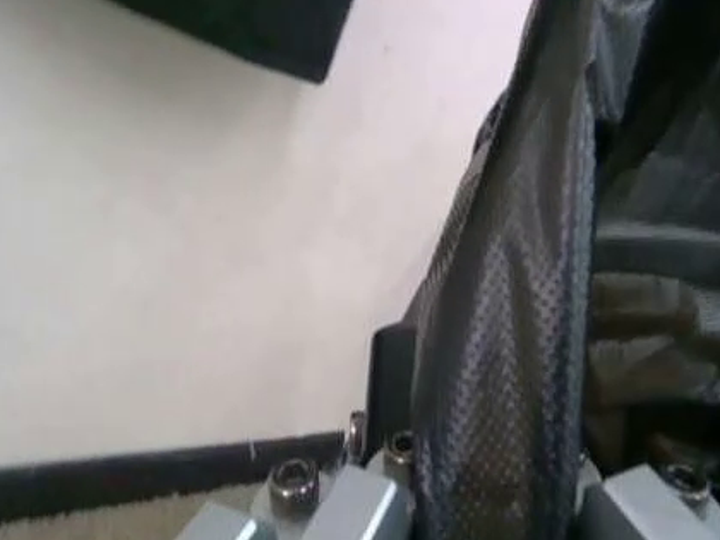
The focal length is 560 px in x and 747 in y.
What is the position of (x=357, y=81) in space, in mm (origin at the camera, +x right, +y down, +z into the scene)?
(-1, -130, 522)

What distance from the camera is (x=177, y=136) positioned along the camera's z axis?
46.8cm

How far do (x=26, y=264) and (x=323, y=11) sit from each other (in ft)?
0.908

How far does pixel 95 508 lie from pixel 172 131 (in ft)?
1.093

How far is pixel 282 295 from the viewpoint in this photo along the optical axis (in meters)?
0.604

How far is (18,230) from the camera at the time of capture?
1.442 feet

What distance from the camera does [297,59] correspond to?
439 millimetres

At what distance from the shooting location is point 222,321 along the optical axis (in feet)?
1.914

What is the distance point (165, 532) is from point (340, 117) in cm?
38.9

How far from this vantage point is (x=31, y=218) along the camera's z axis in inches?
17.32

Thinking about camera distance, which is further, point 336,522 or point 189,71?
point 189,71

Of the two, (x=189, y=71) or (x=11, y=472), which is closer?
(x=189, y=71)

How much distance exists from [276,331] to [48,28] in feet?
1.027

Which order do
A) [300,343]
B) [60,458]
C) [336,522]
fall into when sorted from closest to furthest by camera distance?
[336,522] < [60,458] < [300,343]

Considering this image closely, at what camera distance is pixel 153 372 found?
570mm

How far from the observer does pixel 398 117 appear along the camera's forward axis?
563mm

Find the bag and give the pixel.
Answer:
(510, 378)

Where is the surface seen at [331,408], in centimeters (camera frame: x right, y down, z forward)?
(-3.7, 14.0, 74.1)
